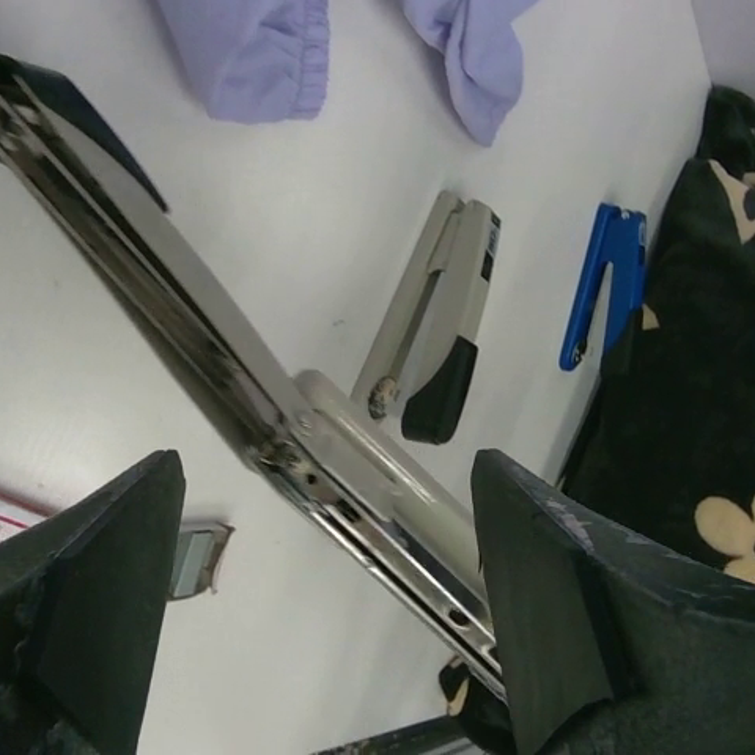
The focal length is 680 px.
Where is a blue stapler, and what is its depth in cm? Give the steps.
Location: (617, 224)
Edge pixels: (577, 284), (640, 301)
Apparent size = sqrt((640 - 577)**2 + (301 - 284)**2) = 65 px
Real size ~ 5.3 cm
Depth = focal length * real size / apparent size = 680 * 5.3 / 65 = 55.4 cm
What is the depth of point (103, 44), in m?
0.24
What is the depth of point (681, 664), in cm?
6.0
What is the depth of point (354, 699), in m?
0.55
